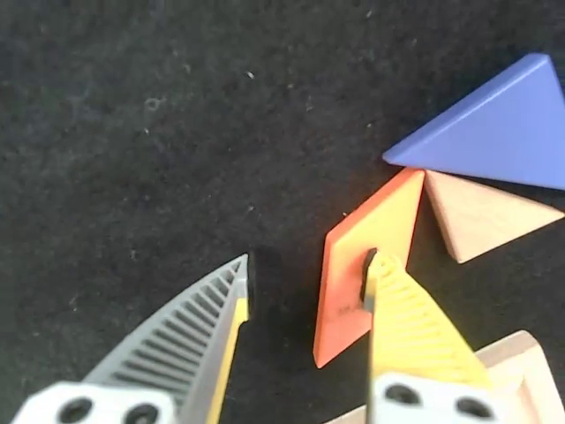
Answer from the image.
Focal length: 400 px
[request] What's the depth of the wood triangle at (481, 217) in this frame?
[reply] 0.120 m or so.
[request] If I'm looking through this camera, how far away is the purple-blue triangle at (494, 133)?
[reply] I'd estimate 0.111 m.
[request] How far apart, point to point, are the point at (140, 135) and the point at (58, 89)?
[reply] The distance is about 0.023 m.
